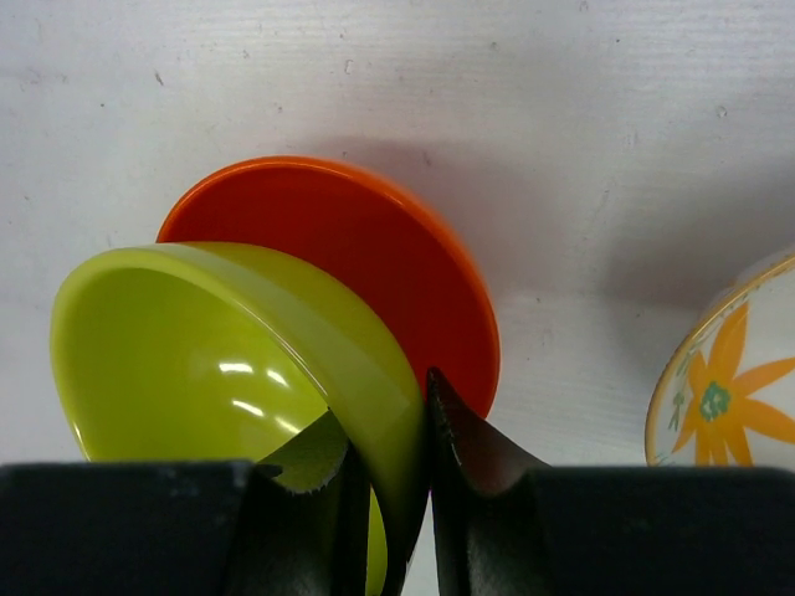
The forward distance from the fingertips along the gripper's pointing direction to the orange-red bowl near 241,201 is 3.6 cm.
Relative to the jaws, the side-to-side position of the lime-green bowl near 203,350 is 6.7 cm to the left.
With respect to the gripper tips, the lateral displacement of the white flower-patterned bowl near 722,410 is 10.9 cm to the right.
The axial distance from the jaws to the lime-green bowl near 203,350 is 1.0 cm.
Relative to my fingers, the orange-red bowl near 241,201 is on my left.
